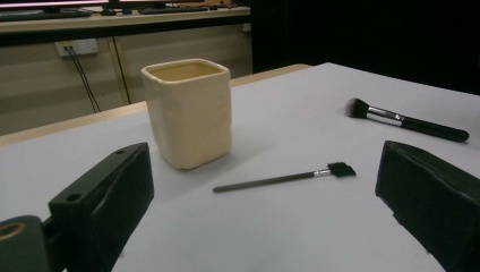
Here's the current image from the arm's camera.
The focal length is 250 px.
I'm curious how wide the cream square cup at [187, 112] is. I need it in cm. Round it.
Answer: 9 centimetres
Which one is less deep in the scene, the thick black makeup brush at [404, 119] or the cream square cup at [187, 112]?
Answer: the cream square cup
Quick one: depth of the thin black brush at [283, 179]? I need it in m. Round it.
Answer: 0.27 metres
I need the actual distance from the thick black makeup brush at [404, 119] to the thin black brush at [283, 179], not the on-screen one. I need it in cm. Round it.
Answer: 23 centimetres
